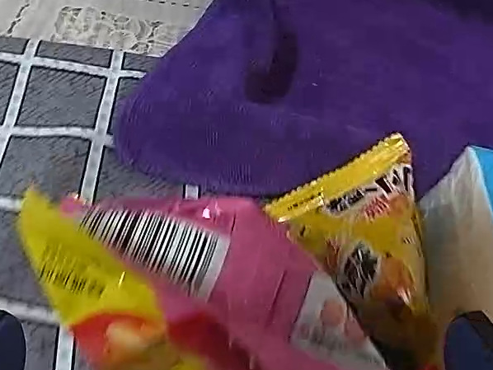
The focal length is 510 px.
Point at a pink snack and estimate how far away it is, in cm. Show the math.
Position in the image: (237, 273)
Endpoints: (196, 350), (302, 249)
Size in the image = √((302 − 196)² + (350 − 249)²) = 146 px
Actual size ≈ 3.7 cm
Distance = focal length × actual size ÷ size in the image = 510 × 3.7 ÷ 146 = 12.9 cm
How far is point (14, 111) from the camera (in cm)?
20.9
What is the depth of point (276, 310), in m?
0.119
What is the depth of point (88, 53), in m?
0.235
